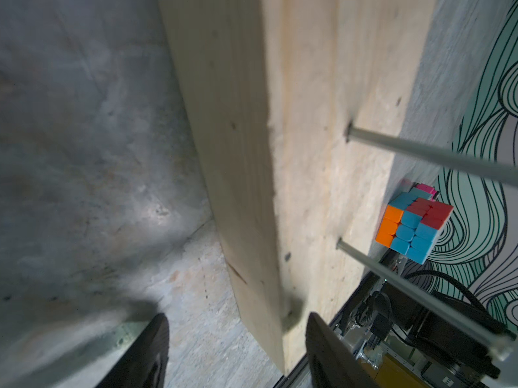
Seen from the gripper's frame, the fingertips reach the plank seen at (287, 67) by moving 0.9 cm right, 9.0 cm up and 1.5 cm back.
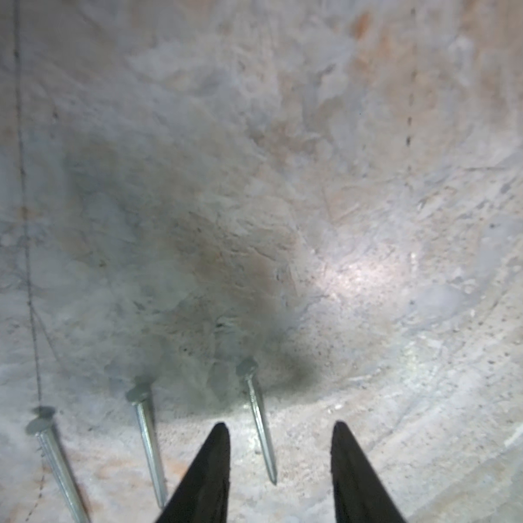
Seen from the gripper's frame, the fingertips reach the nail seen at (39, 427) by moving 7.6 cm left, 0.4 cm up and 0.1 cm back.
